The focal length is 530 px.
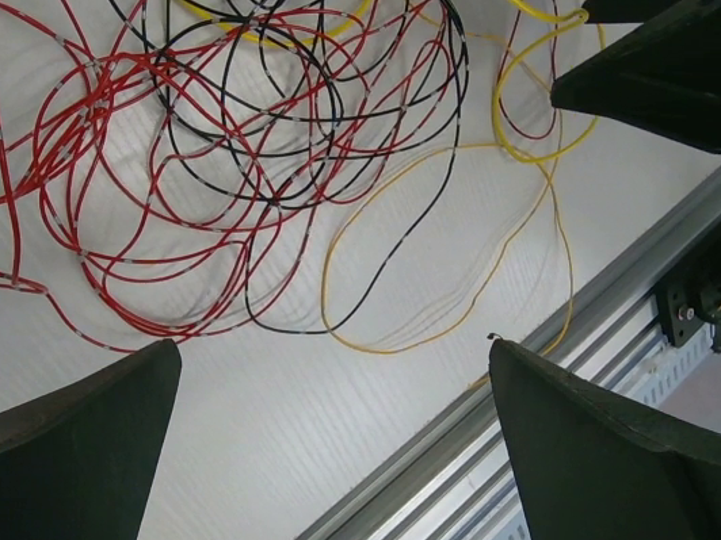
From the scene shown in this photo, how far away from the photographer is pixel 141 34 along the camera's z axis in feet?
0.698

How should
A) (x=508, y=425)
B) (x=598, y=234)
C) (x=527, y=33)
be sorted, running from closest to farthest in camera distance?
1. (x=508, y=425)
2. (x=527, y=33)
3. (x=598, y=234)

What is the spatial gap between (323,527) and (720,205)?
0.433 meters

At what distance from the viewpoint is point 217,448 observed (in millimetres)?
264

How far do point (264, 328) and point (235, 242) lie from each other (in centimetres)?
4.6

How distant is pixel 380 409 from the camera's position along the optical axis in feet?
1.045

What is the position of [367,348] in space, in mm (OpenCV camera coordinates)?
(2, 46, 305)

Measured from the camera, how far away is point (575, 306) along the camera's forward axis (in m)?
0.405

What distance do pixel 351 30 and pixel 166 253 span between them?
0.140 m

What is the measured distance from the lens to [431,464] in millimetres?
352

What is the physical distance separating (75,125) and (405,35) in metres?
0.167

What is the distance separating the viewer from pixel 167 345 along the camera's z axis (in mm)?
139

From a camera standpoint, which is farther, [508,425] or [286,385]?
[286,385]

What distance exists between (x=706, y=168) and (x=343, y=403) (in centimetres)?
37.7

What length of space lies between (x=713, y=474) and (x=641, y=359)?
1.459 ft

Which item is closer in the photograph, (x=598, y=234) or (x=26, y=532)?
(x=26, y=532)

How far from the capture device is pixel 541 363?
120 millimetres

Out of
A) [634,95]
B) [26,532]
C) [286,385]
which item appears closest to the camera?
[26,532]

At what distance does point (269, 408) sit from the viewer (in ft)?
0.908

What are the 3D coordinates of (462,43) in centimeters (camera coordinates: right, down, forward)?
(5.4, -12.3, 29.8)

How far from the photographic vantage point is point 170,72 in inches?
8.70

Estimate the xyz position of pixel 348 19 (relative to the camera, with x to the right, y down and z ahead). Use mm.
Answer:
(-7, -120, 260)

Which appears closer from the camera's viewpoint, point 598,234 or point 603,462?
point 603,462
